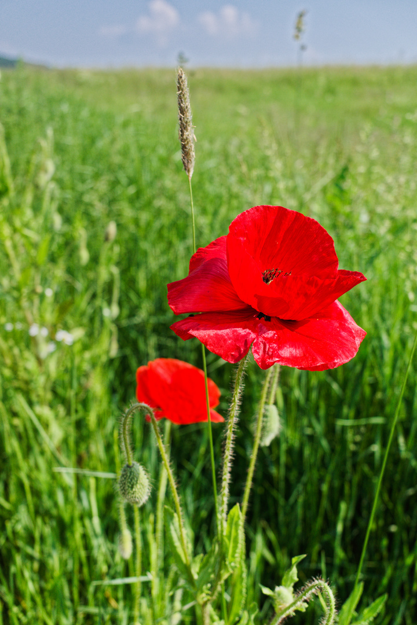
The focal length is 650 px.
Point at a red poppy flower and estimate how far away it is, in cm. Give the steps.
Position in the image: (269, 294)
Endpoints: (168, 284), (365, 333)
Size in pixels = sqrt((365 - 168)^2 + (333 - 284)^2) = 203 px
Physical size ≈ 8.3 cm
Distance from the camera = focal length * physical size / size in pixels = 650 * 8.3 / 203 = 26.6 cm
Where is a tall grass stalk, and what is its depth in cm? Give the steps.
Position in the image: (189, 171)
Endpoints: (180, 67), (218, 530)
Size in pixels = sqrt((218 - 180)^2 + (530 - 67)^2) = 465 px
Physical size ≈ 18.7 cm
Distance from the camera = focal length * physical size / size in pixels = 650 * 18.7 / 465 = 26.1 cm
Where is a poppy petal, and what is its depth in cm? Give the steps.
Position in the image: (307, 294)
Endpoints: (258, 309), (364, 276)
Size in pixels = sqrt((364 - 258)^2 + (309 - 276)^2) = 111 px
Physical size ≈ 4.5 cm
Distance from the camera = focal length * physical size / size in pixels = 650 * 4.5 / 111 = 26.4 cm
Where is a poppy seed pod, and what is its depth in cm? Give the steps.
Position in the image: (134, 484)
Endpoints: (131, 463), (138, 506)
Size in pixels = sqrt((138 - 131)^2 + (506 - 463)^2) = 44 px
Physical size ≈ 2.1 cm
Distance from the camera = focal length * physical size / size in pixels = 650 * 2.1 / 44 = 31.0 cm
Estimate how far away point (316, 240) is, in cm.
28.1
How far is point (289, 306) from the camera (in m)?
0.258
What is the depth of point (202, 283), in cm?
27.0
